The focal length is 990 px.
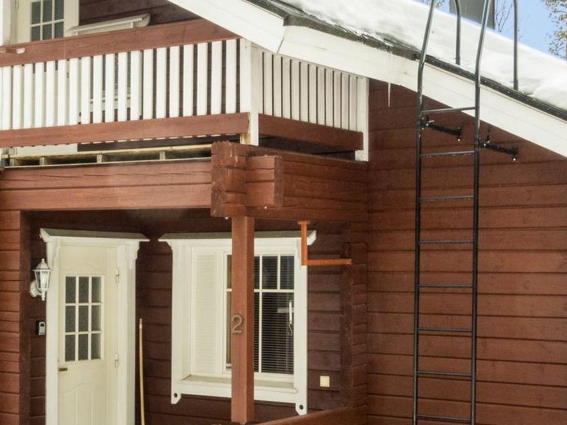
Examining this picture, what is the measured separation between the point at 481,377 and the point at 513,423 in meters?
0.41

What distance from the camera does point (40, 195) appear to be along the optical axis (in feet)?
27.0

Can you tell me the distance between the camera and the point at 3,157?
8.56 metres

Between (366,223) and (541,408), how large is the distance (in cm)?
203

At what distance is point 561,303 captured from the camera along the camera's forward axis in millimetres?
7525

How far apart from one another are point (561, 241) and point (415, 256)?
3.63ft

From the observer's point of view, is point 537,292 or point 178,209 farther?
point 178,209

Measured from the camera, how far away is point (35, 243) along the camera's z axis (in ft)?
28.1

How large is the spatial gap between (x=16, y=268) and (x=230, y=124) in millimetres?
2561

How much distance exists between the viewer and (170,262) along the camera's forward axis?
31.2ft

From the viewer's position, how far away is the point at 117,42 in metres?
7.75

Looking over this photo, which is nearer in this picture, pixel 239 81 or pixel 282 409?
pixel 239 81

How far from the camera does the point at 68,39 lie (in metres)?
8.00

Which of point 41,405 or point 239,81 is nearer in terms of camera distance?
point 239,81

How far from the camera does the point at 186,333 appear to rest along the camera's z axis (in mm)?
9448

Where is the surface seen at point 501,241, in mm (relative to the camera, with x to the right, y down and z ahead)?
(1681, 227, 7785)

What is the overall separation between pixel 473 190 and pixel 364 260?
1098mm

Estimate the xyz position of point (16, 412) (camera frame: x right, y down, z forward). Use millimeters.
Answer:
(-2285, 1713, 8347)

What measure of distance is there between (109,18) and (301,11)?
134 inches

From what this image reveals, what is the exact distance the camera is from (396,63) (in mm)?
7635

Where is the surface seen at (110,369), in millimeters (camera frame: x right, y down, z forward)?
(-1655, 1507, 9398)
